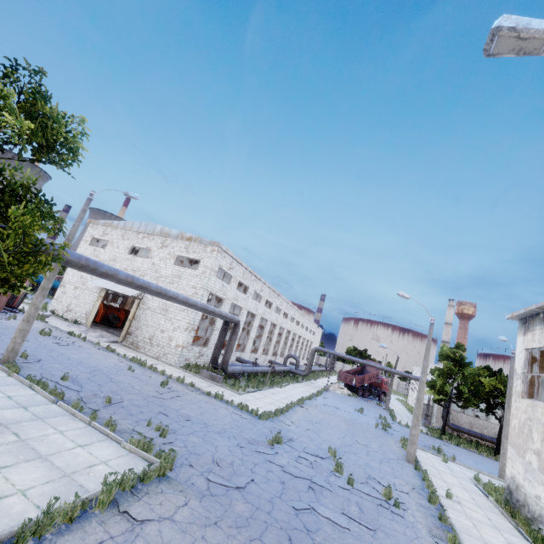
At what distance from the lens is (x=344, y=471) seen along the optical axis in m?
12.0

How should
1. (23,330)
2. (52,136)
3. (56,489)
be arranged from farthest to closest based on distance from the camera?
(23,330) > (52,136) > (56,489)

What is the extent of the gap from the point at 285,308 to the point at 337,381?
79.8 feet

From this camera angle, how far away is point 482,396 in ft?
91.1

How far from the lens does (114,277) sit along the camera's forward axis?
37.2ft

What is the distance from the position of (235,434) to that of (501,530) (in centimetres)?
1137

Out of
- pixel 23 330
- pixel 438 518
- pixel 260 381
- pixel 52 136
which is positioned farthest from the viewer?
pixel 260 381

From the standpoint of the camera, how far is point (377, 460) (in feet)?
48.9

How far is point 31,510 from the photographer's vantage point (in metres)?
5.36

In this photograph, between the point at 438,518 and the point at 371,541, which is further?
the point at 438,518

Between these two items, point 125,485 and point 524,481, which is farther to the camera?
point 524,481

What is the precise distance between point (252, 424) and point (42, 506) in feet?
33.2

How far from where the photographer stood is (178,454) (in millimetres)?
9117

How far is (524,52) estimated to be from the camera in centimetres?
431

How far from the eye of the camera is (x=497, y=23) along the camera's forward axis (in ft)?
14.0

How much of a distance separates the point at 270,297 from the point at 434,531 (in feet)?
102

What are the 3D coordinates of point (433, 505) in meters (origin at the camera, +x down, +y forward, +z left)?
(9.68, 11.29, -6.72)

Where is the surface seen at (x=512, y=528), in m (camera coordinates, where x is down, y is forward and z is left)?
(10.83, 11.49, -10.15)

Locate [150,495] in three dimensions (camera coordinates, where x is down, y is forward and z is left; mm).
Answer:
(5574, 6770, 3036)

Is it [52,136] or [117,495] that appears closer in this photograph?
[117,495]

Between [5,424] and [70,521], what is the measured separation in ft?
14.8

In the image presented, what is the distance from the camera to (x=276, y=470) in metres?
10.1

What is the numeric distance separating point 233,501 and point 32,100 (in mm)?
12237
